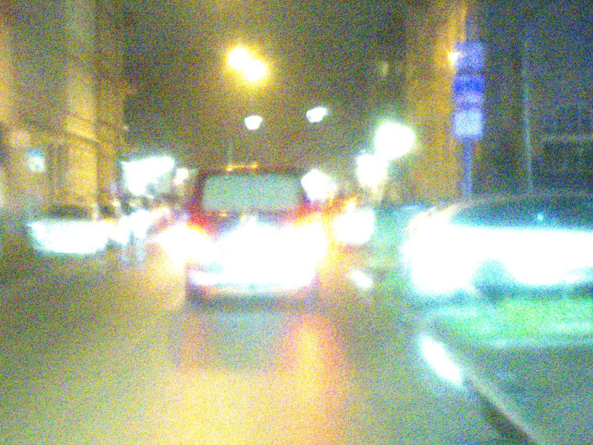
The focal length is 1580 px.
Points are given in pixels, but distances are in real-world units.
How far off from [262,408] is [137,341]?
5.35 meters

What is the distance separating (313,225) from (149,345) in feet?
16.1

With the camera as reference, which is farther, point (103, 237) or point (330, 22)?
point (103, 237)

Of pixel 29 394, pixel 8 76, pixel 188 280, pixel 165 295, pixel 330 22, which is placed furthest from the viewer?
pixel 8 76

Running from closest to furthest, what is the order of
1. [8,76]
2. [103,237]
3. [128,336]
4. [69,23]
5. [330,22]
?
[128,336]
[330,22]
[103,237]
[8,76]
[69,23]

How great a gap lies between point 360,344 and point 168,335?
2.18 m

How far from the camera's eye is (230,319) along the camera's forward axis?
20.6m

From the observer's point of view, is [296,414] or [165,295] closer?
[296,414]

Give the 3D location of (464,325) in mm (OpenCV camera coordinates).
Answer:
(1859, 1126, 17503)

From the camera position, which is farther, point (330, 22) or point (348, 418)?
point (330, 22)

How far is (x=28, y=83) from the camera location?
56.6m

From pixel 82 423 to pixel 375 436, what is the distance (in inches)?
80.9

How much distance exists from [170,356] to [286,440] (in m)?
5.03

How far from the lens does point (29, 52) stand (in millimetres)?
56686

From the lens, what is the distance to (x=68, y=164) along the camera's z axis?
5724 cm

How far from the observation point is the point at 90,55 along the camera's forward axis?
2927 inches

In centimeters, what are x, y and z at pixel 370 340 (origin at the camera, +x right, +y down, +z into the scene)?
(78, 123, 1667)

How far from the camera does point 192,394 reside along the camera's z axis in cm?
1259

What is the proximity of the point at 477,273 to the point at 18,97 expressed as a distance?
116 ft

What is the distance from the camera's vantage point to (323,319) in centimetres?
2091

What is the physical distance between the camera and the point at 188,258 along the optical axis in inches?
809

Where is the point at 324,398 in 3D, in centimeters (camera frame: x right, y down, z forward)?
(22, 137, 1244)

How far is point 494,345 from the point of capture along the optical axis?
15800 mm
